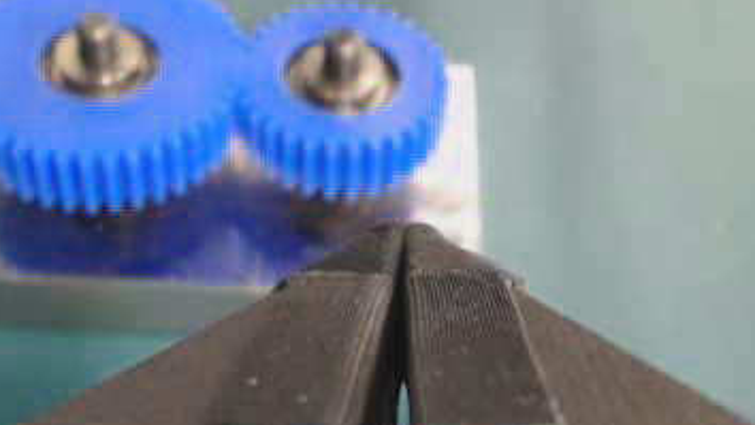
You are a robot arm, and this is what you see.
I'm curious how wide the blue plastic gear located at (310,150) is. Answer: 0.060 m.
